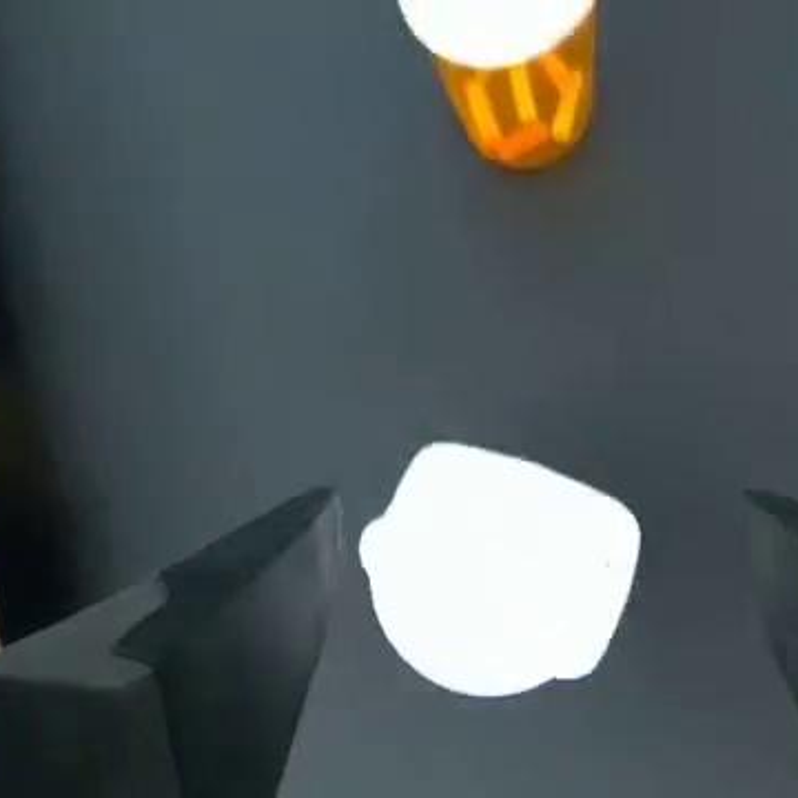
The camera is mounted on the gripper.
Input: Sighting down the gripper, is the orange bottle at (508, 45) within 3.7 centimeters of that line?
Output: no
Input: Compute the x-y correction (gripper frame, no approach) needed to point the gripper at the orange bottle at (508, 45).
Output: left: 0.3 centimeters / up: 7.5 centimeters
